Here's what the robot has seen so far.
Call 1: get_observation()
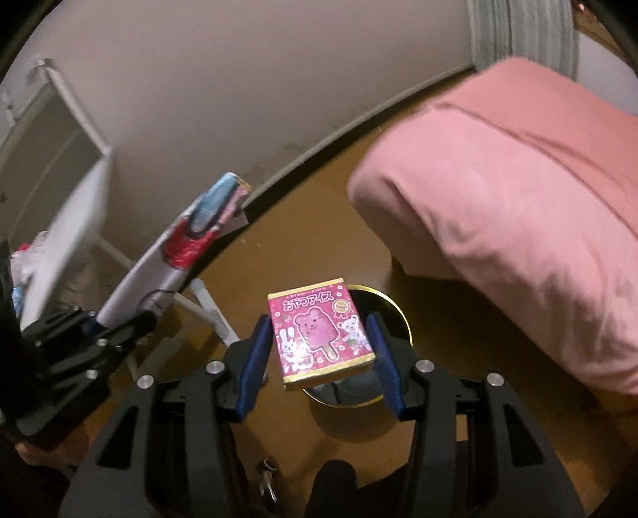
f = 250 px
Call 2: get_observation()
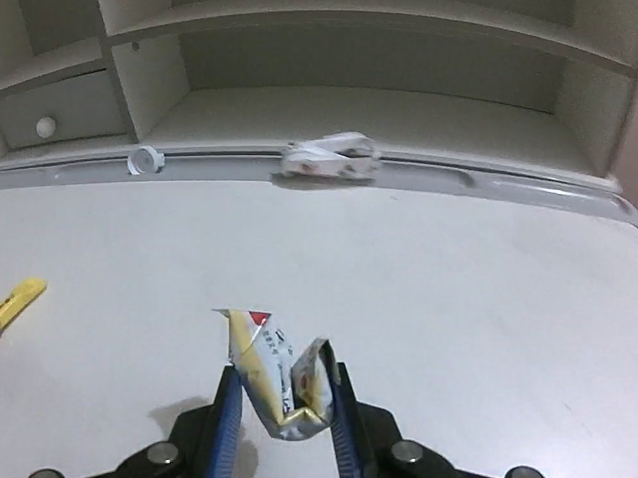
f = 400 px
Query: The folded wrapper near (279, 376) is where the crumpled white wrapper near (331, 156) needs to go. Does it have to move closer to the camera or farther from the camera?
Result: Closer
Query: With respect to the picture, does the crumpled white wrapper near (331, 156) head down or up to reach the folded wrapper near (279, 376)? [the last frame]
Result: Down
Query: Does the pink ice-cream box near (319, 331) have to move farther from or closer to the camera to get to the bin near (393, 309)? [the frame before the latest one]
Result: Farther
